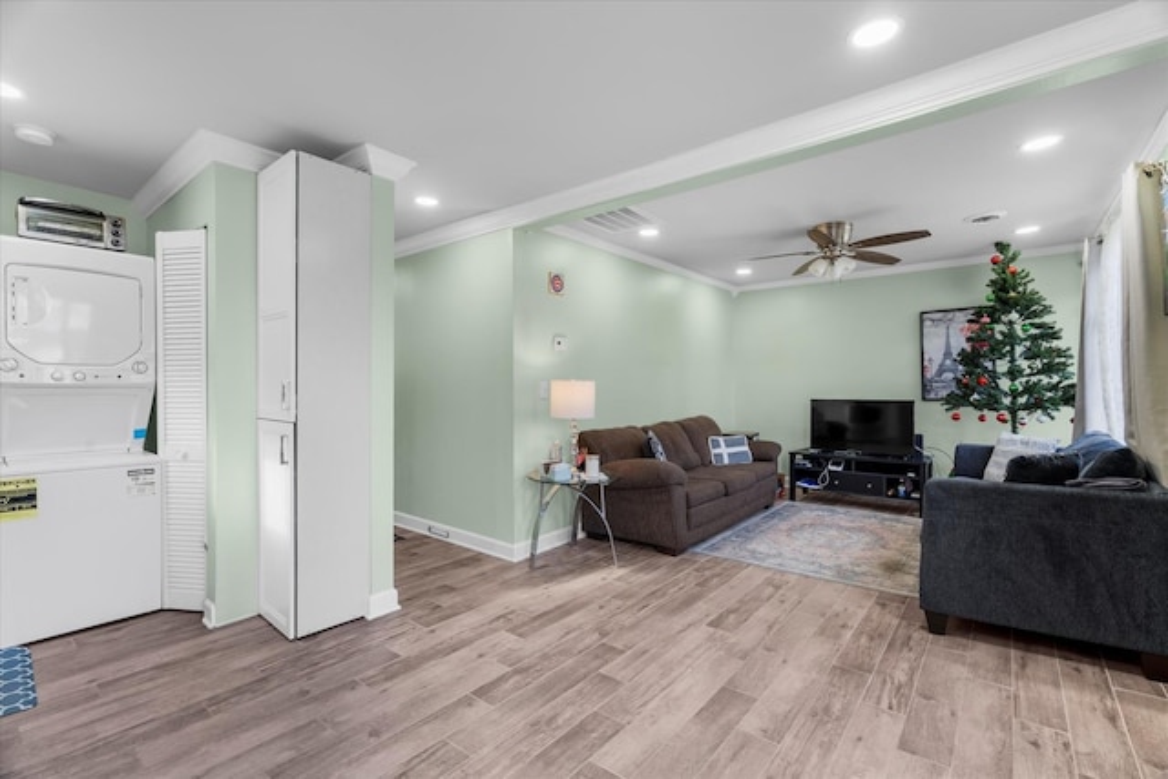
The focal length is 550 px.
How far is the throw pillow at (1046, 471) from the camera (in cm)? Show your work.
Endpoints: (1005, 469), (1079, 469)
Physical span ~ 36.6 cm
Apparent span = 1079 - 1005 = 74 px
Distance = focal length * physical span / apparent span = 550 * 36.6 / 74 = 272.0 cm
